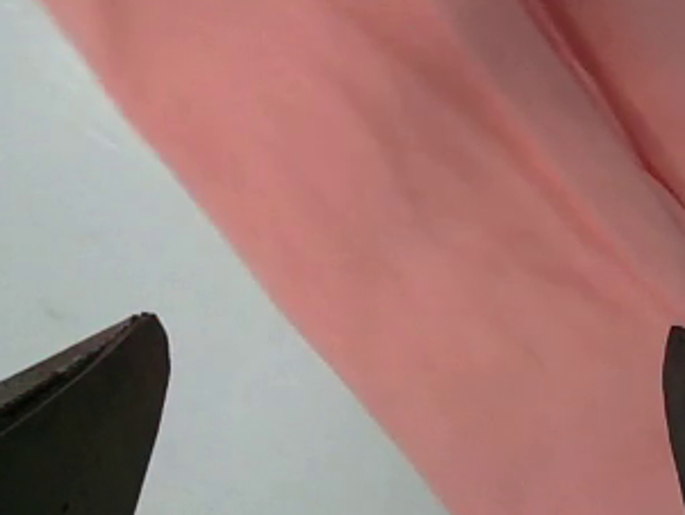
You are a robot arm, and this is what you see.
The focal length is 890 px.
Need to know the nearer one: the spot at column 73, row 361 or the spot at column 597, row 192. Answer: the spot at column 73, row 361
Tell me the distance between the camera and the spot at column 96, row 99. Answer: ~27.3 centimeters
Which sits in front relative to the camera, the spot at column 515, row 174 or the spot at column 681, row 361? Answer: the spot at column 681, row 361
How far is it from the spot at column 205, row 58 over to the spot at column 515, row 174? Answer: ~9.3 centimeters
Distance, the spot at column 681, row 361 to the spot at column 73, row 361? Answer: ~9.0 centimeters
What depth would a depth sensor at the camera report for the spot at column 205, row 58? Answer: ~25.5 centimeters
